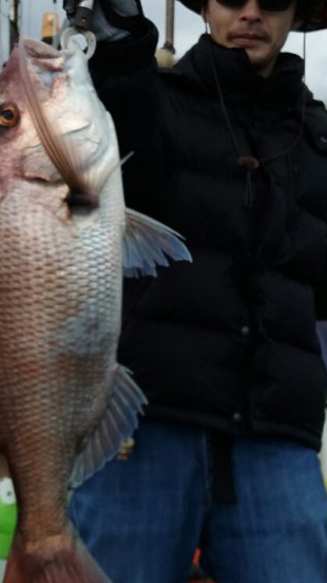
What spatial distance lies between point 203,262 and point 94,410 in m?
0.62

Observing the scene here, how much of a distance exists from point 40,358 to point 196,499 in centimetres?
75

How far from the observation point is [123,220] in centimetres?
146

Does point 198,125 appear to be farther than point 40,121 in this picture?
Yes

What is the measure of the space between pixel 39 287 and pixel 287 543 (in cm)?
105

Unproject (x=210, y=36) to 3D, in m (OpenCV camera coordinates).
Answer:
(0.15, -0.79, 2.19)

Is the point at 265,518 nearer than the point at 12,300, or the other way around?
the point at 12,300

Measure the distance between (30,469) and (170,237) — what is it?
0.55 metres

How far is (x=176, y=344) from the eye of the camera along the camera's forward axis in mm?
1893

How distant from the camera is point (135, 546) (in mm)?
1854

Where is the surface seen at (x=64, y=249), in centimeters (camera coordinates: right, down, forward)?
(-19, -8, 140)

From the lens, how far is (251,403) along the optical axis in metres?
1.92

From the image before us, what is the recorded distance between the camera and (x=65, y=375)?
141 centimetres

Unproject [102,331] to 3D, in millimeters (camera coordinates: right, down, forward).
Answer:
(-120, 78, 1417)

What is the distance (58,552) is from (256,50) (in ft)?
4.97

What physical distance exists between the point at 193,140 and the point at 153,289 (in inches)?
17.1

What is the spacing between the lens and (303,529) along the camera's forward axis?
6.49ft

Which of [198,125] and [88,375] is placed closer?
[88,375]

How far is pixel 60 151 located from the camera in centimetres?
138

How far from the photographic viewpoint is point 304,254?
208 cm

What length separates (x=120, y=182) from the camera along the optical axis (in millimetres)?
1448
